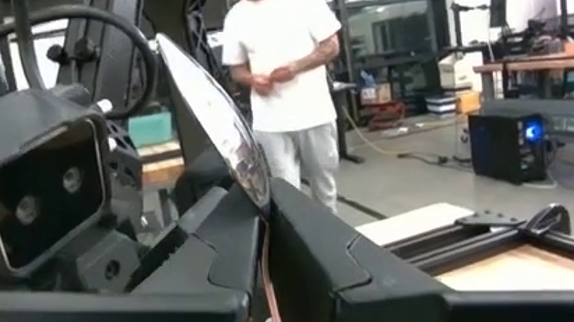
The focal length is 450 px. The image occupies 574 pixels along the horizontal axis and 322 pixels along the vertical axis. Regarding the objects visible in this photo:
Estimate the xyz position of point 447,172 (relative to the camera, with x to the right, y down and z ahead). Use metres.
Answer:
(1.265, 0.078, 3.840)

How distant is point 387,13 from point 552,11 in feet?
5.523

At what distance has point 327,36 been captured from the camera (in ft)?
6.950

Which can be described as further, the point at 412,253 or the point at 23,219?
the point at 412,253

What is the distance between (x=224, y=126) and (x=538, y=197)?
3377 millimetres

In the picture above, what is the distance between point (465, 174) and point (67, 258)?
3825 mm

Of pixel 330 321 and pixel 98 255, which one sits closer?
pixel 330 321

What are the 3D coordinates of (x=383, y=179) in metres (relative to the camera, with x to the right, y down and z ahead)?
(0.771, 0.139, 3.875)

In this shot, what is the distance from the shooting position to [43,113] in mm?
142

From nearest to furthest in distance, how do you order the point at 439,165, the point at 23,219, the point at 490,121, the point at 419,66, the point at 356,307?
1. the point at 356,307
2. the point at 23,219
3. the point at 490,121
4. the point at 439,165
5. the point at 419,66

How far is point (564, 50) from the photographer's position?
10.990 feet

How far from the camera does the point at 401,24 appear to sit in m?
5.299

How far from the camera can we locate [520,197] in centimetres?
311.4

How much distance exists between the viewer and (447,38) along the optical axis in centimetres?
545.2

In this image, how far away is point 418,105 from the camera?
5491 millimetres

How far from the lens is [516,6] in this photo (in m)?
4.203

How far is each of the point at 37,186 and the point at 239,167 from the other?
0.087 meters

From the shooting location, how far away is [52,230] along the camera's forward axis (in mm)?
151

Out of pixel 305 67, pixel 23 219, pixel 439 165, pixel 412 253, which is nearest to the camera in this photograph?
pixel 23 219

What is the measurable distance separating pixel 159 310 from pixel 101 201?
0.145m

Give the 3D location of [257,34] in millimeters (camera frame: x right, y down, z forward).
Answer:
(-141, -604, 2116)

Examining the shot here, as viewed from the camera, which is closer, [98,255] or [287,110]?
[98,255]

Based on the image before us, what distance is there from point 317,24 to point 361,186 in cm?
192.6
